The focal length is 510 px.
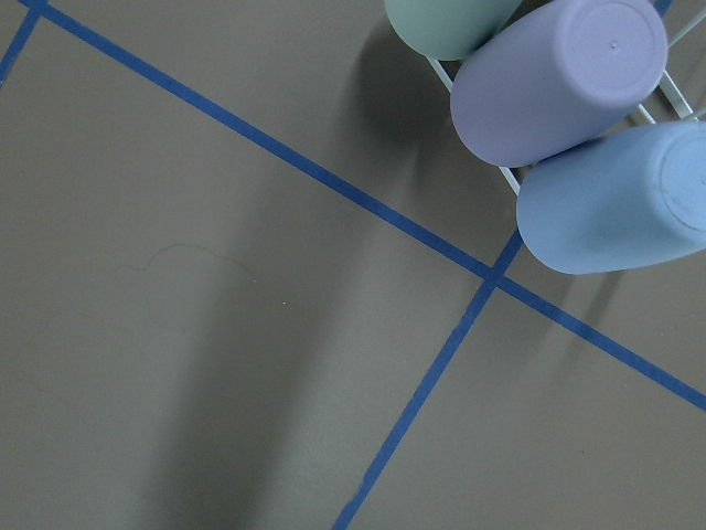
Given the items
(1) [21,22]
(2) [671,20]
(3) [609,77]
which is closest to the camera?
(3) [609,77]

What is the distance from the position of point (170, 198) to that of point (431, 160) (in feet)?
0.67

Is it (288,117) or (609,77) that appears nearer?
(609,77)

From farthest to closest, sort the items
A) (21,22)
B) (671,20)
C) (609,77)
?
(21,22) → (671,20) → (609,77)

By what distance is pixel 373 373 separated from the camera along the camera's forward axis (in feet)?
1.27

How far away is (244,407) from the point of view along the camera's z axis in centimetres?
39.4

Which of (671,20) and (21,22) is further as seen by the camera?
(21,22)

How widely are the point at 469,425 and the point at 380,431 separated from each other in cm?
6.7

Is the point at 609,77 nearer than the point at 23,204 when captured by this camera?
Yes

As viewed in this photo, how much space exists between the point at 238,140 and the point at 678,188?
0.29 m

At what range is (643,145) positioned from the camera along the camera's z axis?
23.5cm

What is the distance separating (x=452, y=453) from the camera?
383 mm

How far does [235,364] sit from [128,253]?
12.1 cm

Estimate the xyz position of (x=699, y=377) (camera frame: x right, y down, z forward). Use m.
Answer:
(0.252, 0.083, 0.369)

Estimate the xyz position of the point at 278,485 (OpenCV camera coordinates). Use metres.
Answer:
(-0.058, 0.172, 0.393)

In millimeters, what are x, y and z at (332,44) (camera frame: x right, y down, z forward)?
(-16, -165, 385)

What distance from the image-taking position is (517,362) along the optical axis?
378mm

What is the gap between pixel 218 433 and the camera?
0.40 meters

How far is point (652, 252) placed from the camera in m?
0.24

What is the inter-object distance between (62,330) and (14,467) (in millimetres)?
119

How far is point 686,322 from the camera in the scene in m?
0.37

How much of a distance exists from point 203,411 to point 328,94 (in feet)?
0.86

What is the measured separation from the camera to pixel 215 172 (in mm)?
393
